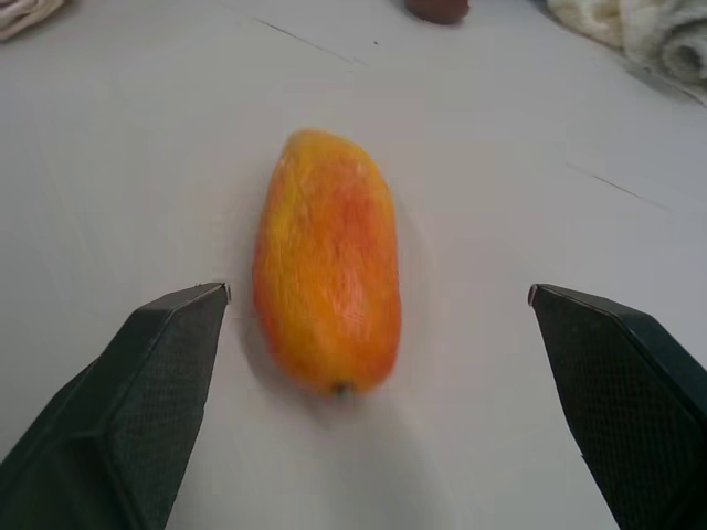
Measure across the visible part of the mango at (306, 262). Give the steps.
Actual size ≈ 5.0 cm
Opposite edges: (254, 265), (397, 259)
Size in the image = √((397 - 254)² + (265 - 259)²) = 143 px
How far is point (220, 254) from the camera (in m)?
0.186
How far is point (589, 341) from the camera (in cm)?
7.8
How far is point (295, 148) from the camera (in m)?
0.175
